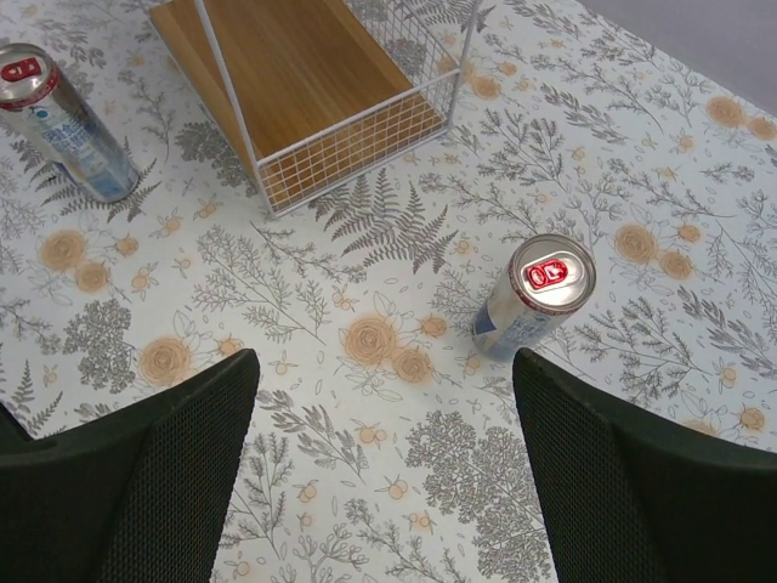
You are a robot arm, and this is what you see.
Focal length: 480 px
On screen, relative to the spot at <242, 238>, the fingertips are lower.
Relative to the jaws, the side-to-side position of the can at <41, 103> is 9.5 in to the left.
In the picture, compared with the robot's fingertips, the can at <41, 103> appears higher.
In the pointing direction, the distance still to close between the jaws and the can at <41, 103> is 9.2 in.
